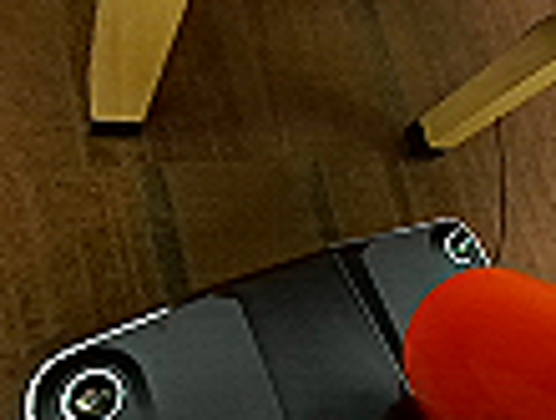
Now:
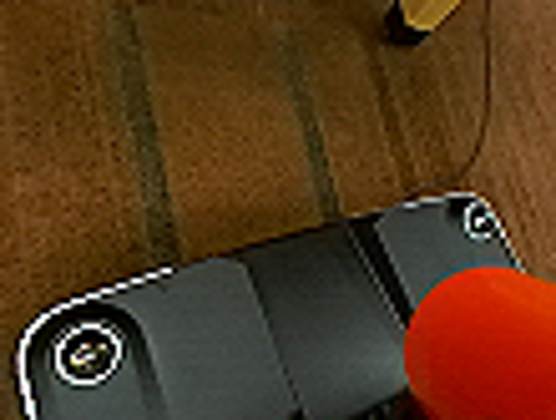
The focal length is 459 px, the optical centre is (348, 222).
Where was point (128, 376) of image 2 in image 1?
[131, 415]
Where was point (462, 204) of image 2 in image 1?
[447, 230]
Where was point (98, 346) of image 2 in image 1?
[102, 392]
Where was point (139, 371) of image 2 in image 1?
[141, 409]
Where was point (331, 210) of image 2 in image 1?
[319, 230]
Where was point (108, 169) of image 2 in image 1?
[101, 202]
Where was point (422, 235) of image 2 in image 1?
[405, 262]
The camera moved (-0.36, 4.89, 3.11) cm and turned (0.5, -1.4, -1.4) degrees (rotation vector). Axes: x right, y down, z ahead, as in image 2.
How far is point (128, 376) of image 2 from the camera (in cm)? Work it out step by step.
Same point in image 1: (131, 415)
Lens distortion: small
Without the rotation = (131, 415) rotated by (-0.5, 1.4, 1.4) degrees = (139, 412)
Shift in y = 412 − 376 = 36 px
Pixels from centre = 412 − 222 = 190 px
Depth = (focal length × move down − pixels from centre × move ahead) / shift = (459 × 4.89 − 190 × 3.11) / 36 = (2244.51 − 590.9) / 36 = 1653.61 / 36 = 45.9 cm
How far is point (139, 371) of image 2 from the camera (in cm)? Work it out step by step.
Same point in image 1: (141, 409)
Lens distortion: small
Without the rotation = (141, 409) rotated by (-0.5, 1.4, 1.4) degrees = (149, 407)
Shift in y = 407 − 371 = 36 px
Pixels from centre = 407 − 222 = 185 px
Depth = (focal length × move down − pixels from centre × move ahead) / shift = (459 × 4.89 − 185 × 3.11) / 36 = (2244.51 − 575.35) / 36 = 1669.16 / 36 = 46.4 cm
